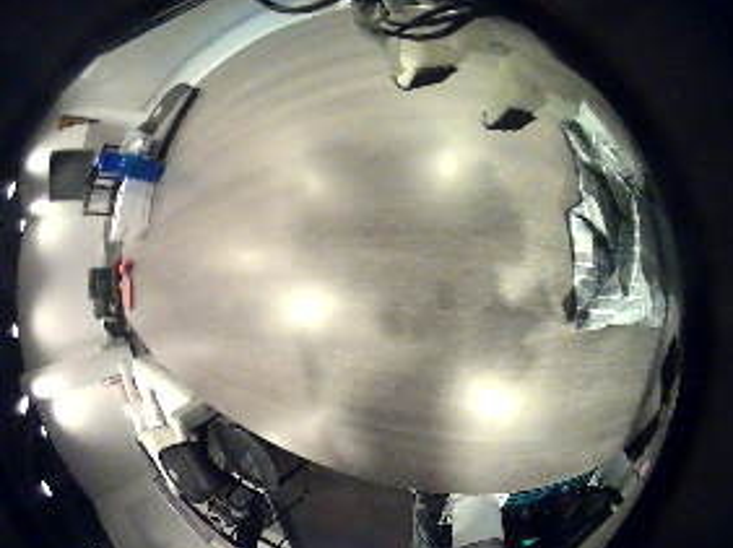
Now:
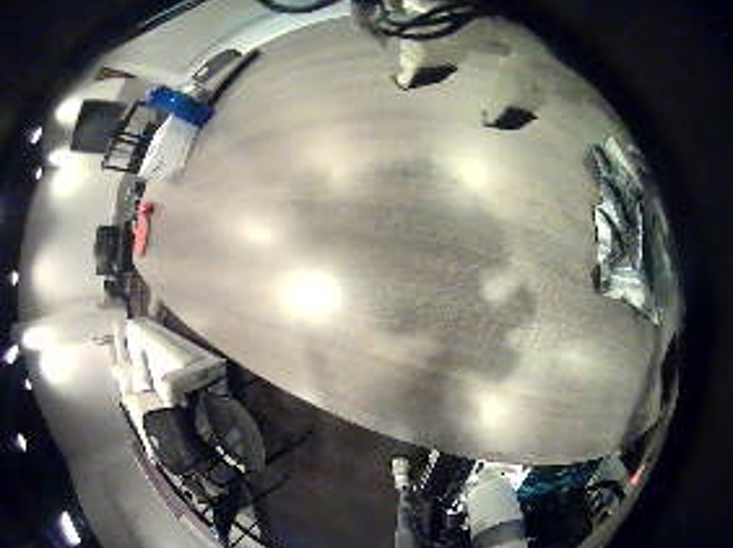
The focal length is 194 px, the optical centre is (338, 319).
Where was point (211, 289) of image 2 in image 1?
[189, 350]
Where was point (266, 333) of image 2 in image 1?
[237, 391]
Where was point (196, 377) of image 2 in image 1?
[202, 410]
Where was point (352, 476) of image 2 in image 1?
[368, 484]
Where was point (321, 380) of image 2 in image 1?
[286, 430]
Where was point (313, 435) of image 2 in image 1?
hidden
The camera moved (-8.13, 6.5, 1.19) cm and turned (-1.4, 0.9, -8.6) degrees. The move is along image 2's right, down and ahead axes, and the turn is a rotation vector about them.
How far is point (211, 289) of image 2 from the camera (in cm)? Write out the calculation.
In image 1: (189, 350)
Lens distortion: too large to triangulate
Depth by eye ≈ 31.9 cm
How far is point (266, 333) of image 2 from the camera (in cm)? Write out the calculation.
In image 1: (237, 391)
Lens distortion: too large to triangulate
Depth by eye ≈ 27.6 cm
